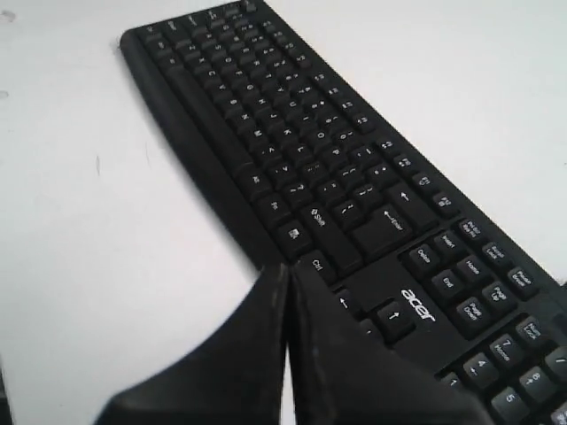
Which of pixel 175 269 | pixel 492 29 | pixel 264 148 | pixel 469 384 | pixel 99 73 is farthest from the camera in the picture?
pixel 492 29

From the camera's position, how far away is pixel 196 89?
13.12 inches

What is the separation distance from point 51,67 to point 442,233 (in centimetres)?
33.2

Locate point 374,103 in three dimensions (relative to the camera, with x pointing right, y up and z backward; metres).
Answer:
(0.078, 0.078, -0.371)

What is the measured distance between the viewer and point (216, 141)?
0.988ft

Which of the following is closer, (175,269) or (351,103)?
(175,269)

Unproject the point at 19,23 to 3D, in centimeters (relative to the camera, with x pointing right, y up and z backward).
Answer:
(-24.1, 15.7, -40.3)

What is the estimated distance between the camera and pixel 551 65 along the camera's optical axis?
425mm

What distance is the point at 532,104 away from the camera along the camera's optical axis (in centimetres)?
38.6

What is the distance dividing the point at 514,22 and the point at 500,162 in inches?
8.55

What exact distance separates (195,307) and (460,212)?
172 millimetres

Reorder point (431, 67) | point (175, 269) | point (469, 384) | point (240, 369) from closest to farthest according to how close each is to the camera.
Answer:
point (240, 369)
point (469, 384)
point (175, 269)
point (431, 67)

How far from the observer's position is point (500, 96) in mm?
389

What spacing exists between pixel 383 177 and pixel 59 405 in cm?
22.2

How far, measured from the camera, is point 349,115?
32.1 cm

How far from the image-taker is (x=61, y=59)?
0.375 metres

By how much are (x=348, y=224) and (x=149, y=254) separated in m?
0.122

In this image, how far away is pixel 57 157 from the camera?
0.307 metres

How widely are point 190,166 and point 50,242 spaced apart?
0.314ft

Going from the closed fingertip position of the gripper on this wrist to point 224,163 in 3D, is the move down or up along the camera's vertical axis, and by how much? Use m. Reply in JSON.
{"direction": "up", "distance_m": 0.055}

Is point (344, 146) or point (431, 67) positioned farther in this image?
point (431, 67)

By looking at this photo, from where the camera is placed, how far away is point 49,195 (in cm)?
28.6

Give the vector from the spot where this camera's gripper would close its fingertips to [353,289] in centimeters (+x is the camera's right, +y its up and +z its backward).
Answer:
(3.8, -1.9, -12.2)

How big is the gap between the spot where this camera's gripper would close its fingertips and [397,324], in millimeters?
131

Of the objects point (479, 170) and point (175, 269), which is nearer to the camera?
point (175, 269)

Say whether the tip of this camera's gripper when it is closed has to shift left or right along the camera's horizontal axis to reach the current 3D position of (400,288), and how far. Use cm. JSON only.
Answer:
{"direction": "right", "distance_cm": 6.4}

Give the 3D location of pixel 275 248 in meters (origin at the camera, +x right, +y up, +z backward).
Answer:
(-0.004, -0.032, -0.256)
